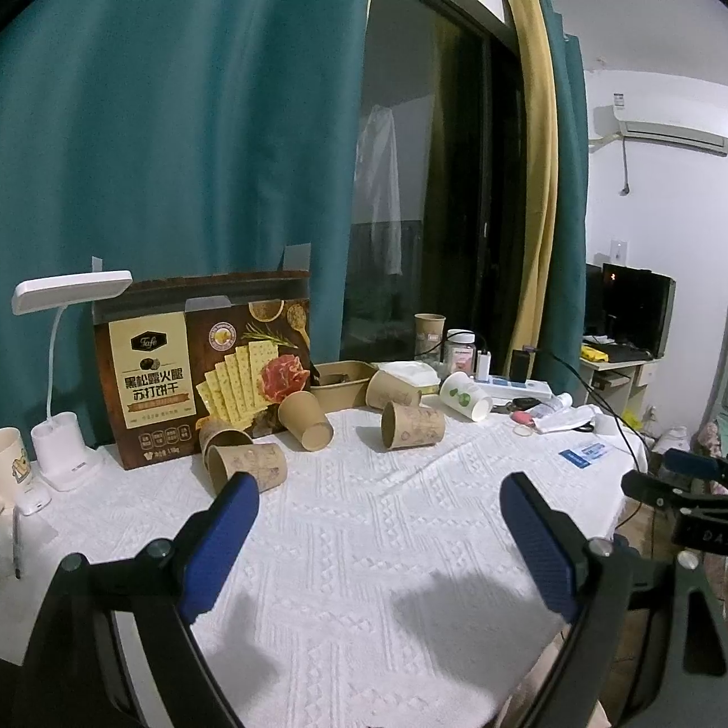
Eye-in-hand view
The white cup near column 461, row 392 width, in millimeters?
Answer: Something like 63 mm.
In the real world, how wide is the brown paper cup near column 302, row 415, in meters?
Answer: Looks like 0.059 m.
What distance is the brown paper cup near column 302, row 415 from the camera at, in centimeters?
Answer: Somewhere near 50.6 cm.
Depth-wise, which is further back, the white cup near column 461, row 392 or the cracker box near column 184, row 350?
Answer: The farther one is the white cup.
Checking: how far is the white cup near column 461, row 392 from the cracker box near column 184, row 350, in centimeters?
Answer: Looks like 46.7 cm.
